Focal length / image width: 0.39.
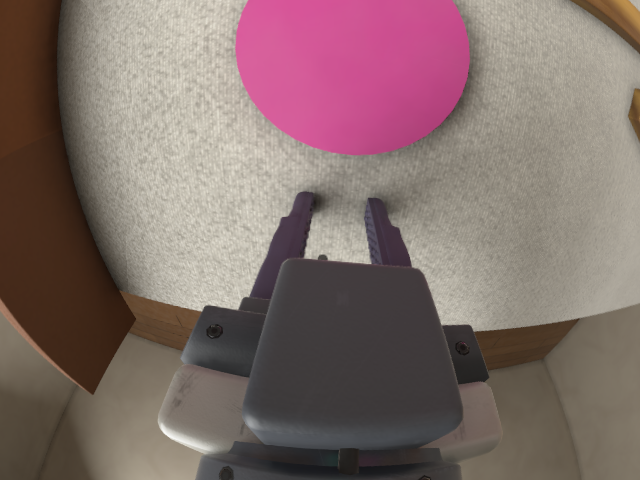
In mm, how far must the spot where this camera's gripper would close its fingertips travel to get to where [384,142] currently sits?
57

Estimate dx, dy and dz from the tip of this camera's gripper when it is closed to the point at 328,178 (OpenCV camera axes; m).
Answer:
(-0.008, -0.016, -0.010)

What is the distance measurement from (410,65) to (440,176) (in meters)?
0.077

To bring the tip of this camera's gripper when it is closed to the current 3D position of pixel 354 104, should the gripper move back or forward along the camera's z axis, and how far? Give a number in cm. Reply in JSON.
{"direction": "back", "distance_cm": 5.5}

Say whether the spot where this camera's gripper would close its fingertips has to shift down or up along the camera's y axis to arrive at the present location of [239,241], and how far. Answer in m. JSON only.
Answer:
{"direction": "down", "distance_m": 0.025}

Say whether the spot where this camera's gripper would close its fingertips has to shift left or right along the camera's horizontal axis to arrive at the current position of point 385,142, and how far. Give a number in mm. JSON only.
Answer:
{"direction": "right", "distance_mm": 22}

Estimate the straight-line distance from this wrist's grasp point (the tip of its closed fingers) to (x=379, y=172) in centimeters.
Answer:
3.5

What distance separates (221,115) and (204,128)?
1.6 centimetres

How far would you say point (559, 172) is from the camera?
129 mm

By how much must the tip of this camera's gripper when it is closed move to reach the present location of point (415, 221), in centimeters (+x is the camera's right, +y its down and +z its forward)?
(5.5, 1.0, 0.2)

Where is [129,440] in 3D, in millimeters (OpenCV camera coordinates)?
(-1441, 1517, 1012)

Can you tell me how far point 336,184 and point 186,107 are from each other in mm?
116

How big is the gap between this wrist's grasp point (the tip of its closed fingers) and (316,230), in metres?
0.026

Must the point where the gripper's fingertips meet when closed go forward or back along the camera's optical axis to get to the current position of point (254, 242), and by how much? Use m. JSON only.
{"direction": "forward", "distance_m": 0.023}

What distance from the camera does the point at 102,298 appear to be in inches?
8.59

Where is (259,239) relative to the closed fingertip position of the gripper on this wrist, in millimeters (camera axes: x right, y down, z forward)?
(-60, 23, 21)

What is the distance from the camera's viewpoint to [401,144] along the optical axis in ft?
0.398

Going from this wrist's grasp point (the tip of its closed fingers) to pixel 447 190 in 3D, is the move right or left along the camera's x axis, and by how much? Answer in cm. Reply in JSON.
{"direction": "right", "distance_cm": 7.5}

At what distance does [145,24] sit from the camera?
9.3 centimetres

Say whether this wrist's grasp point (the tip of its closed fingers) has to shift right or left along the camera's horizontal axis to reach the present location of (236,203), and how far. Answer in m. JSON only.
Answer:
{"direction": "left", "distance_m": 0.074}
